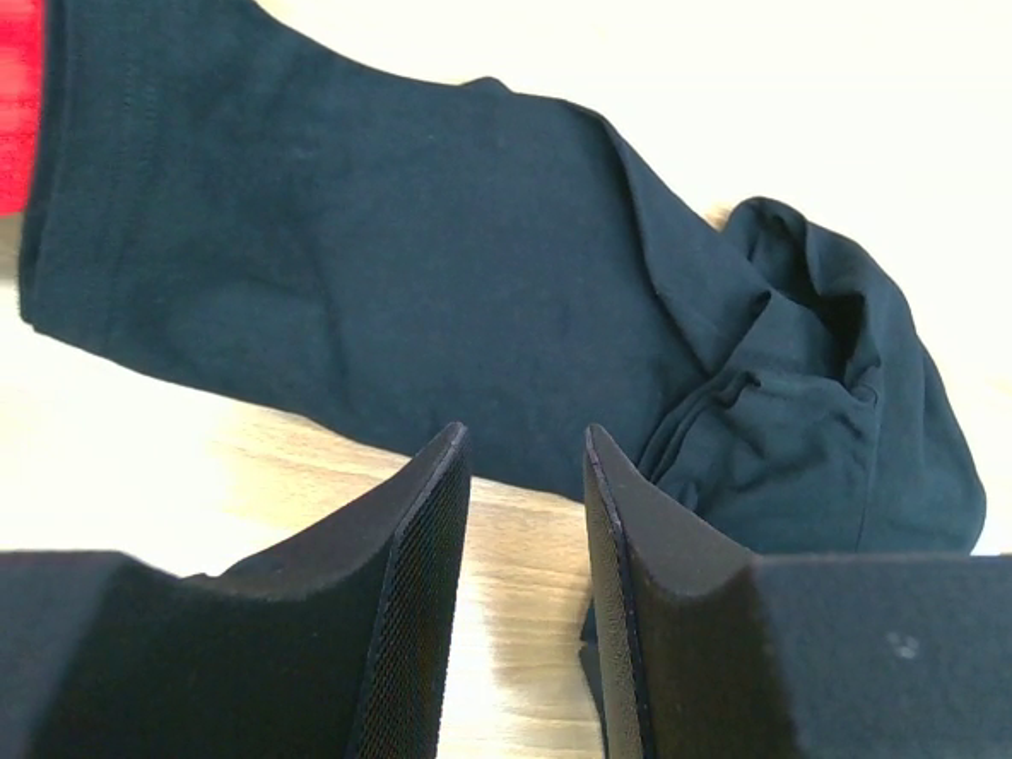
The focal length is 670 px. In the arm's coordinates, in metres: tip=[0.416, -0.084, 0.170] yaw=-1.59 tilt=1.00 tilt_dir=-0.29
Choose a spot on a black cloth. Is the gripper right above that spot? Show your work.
Black cloth: pixel (270, 221)
Going straight down, the gripper lands at: (404, 422)
Error right in the image ≈ -0.056 m
Error up in the image ≈ 0.082 m
Image right, in the arm's axes = (cos(yaw), sin(yaw)) = (cos(-1.59), sin(-1.59)) = (-0.019, -1.000)
Image up, in the arm's axes = (-sin(yaw), cos(yaw)) = (1.000, -0.019)
Move = error right * image right + error up * image up = -0.056 * (-0.019, -1.000) + 0.082 * (1.000, -0.019) = (0.083, 0.054) m
Goal = tip + move = (0.416, -0.084) + (0.083, 0.054) = (0.499, -0.030) m
Distance to move = sqrt(0.083^2 + 0.054^2) = 0.099 m
Lined up (within 0.02 m)? 0.099 >= 0.02, so no
